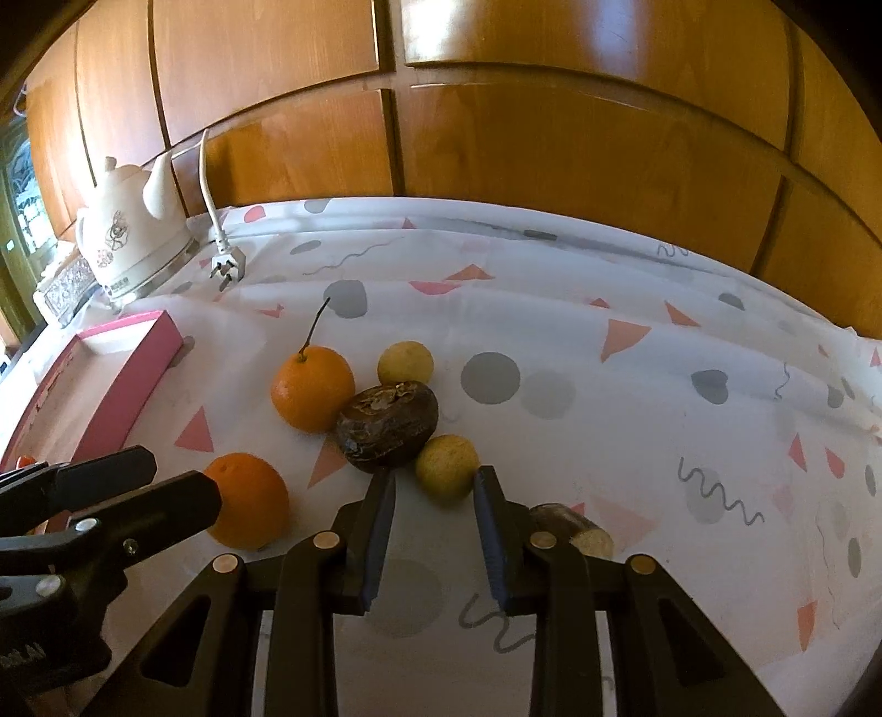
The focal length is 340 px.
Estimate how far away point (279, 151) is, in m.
0.291
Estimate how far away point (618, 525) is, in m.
0.119
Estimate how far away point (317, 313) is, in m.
0.201
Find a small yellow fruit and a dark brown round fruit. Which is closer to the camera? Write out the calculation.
Small yellow fruit: at (405, 359), depth ≈ 16.0 cm
Dark brown round fruit: at (387, 424), depth ≈ 12.7 cm
Depths: 12.7 < 16.0
Closer: dark brown round fruit
